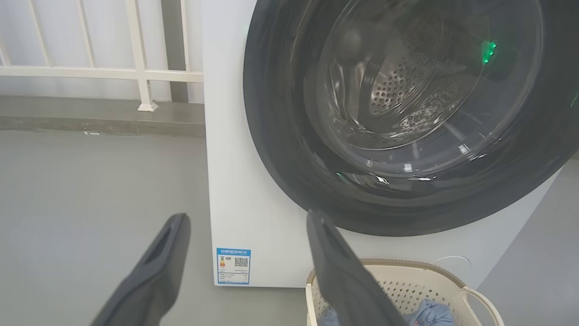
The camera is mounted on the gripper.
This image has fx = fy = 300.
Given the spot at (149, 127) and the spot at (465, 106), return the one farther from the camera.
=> the spot at (149, 127)
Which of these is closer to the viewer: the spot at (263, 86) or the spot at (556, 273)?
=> the spot at (263, 86)
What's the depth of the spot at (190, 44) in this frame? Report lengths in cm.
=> 106.2cm
